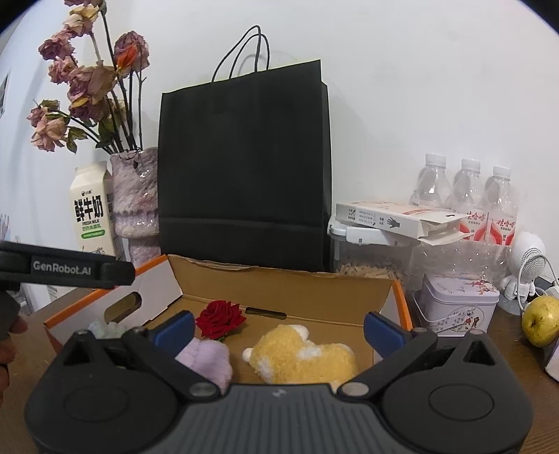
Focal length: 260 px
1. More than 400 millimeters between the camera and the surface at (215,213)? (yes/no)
No.
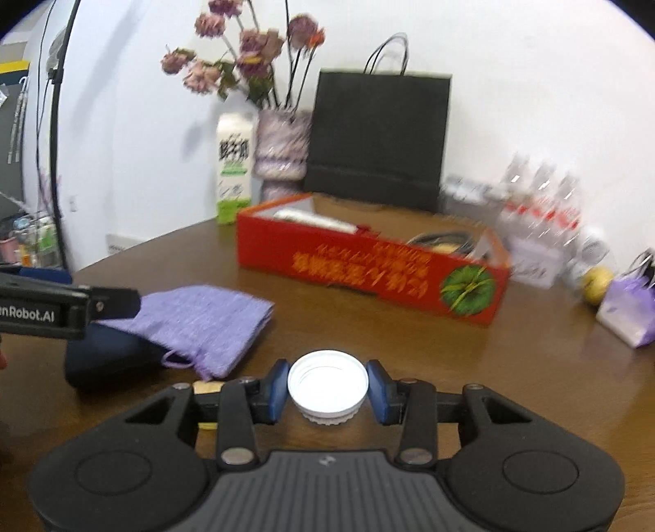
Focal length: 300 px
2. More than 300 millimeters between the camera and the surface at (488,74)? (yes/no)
Yes.
